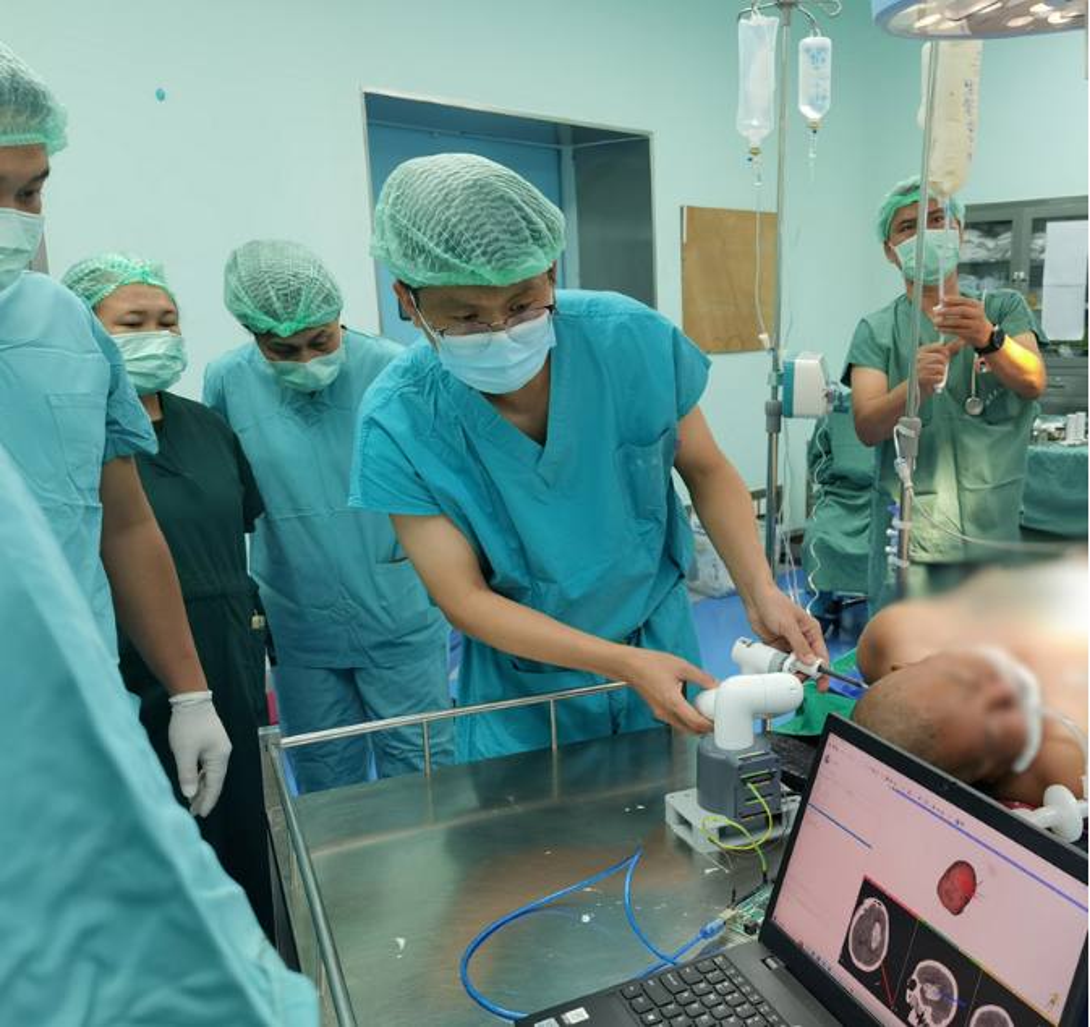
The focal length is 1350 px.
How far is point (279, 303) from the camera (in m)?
2.176
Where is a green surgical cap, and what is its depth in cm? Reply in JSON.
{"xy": [464, 224], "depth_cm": 156.3}
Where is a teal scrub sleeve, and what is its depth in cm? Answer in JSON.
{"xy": [122, 405], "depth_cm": 164.1}
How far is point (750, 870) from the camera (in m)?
1.418
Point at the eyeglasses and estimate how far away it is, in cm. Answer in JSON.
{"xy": [483, 324], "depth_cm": 163.0}
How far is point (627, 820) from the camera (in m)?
1.524
